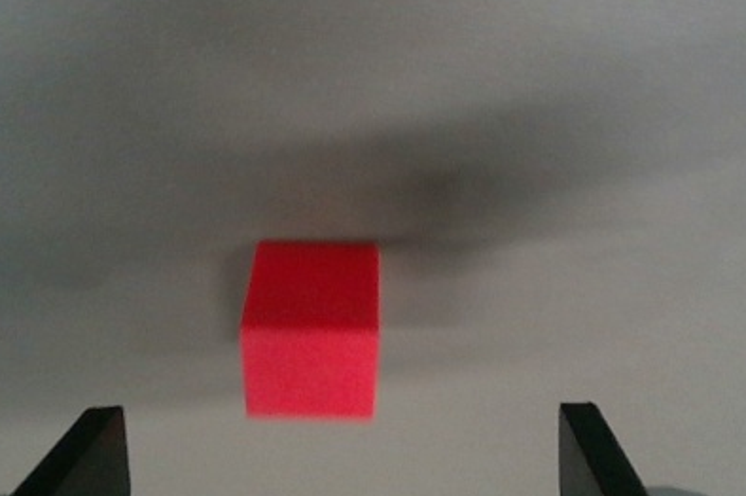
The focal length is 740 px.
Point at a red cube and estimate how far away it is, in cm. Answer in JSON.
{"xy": [313, 332], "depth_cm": 19.0}
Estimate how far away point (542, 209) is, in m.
0.209
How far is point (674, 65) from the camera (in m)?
0.185
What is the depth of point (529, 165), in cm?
20.0
